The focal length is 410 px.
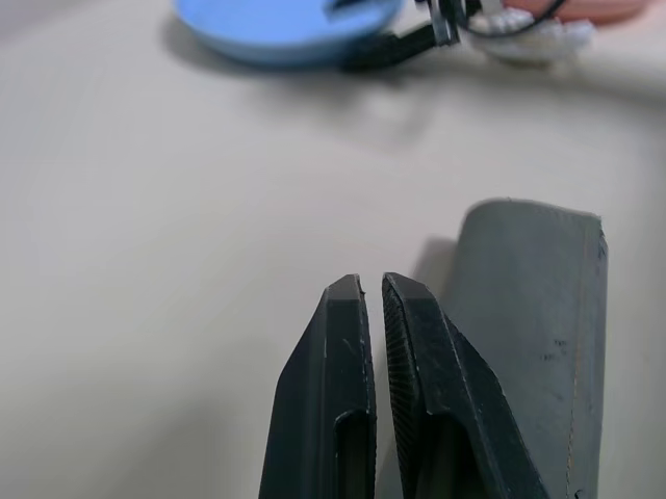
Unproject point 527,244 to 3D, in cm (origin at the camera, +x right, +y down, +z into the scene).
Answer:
(7.4, -0.2, 15.5)

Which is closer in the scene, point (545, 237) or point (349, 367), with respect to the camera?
point (349, 367)

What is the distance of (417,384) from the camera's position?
6.2 centimetres

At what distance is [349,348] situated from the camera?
68 mm

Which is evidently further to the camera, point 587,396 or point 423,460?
point 587,396

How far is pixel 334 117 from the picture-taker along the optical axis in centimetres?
25.6

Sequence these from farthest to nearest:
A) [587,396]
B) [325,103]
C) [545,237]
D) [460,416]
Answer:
[325,103] → [545,237] → [587,396] → [460,416]

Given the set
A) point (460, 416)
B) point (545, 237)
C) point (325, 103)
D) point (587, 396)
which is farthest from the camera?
point (325, 103)

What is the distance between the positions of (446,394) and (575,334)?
9.4cm

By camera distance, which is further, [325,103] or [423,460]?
[325,103]

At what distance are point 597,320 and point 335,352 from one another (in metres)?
0.113

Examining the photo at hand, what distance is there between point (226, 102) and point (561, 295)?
228mm

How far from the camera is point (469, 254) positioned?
16.1 centimetres

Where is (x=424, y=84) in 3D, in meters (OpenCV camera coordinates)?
(0.061, -0.112, 0.275)

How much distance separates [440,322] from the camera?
0.073 m

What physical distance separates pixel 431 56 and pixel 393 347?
0.274 metres

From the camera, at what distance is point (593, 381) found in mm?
123

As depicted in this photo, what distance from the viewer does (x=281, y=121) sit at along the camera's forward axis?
25.7 centimetres

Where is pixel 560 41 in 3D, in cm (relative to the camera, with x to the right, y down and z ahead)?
(16.8, -15.6, 30.0)

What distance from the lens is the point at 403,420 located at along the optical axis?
0.069 meters

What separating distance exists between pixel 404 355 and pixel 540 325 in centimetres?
8.5

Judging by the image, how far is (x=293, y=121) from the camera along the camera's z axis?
0.840 feet

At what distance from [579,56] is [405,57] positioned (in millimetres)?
127
